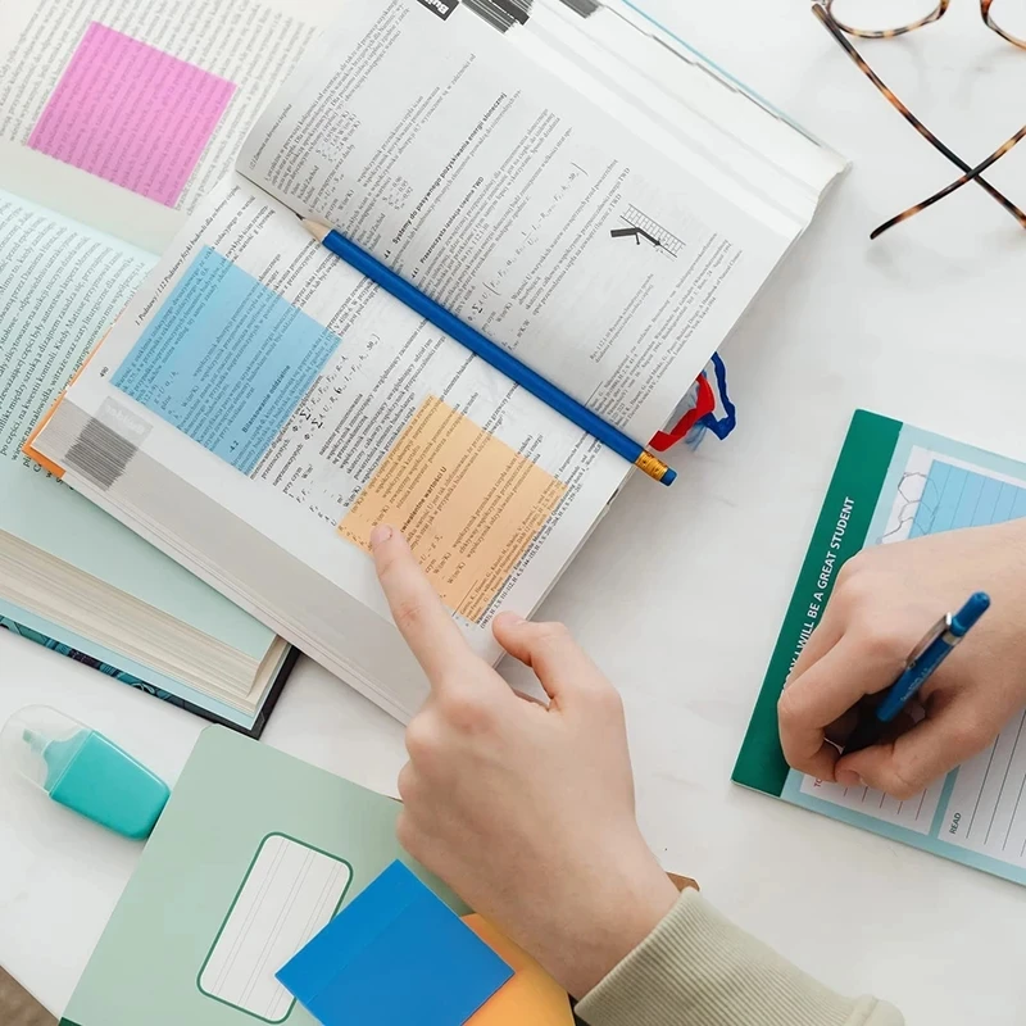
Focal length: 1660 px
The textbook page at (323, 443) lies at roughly 74.2 cm from the camera.
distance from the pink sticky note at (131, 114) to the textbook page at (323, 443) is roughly 19.6 cm
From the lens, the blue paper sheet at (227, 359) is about 74.2 cm away.
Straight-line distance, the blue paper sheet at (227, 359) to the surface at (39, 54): 19.5 cm.
